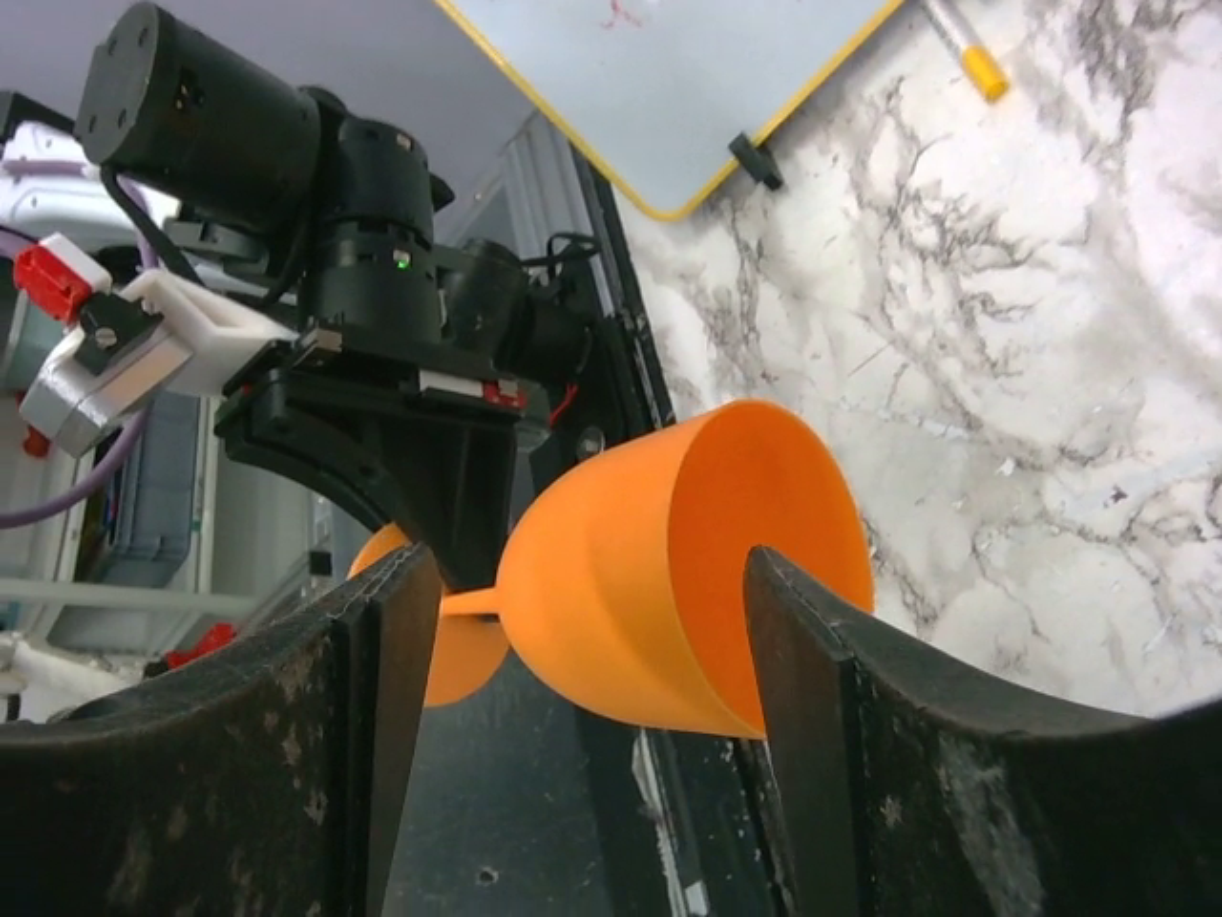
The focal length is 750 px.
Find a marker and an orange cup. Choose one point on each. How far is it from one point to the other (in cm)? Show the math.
Marker: pixel (974, 52), depth ≈ 38.7 cm
Orange cup: pixel (617, 593), depth ≈ 16.4 cm
Difference in the image plane ≈ 30.7 cm
Depth difference = 38.7 − 16.4 = 22.3 cm
Distance = √(difference in the image plane² + depth difference²) = √(30.7² + 22.3²) = 37.9 cm
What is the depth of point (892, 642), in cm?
9.2
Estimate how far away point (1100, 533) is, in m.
0.31
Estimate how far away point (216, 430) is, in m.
0.28
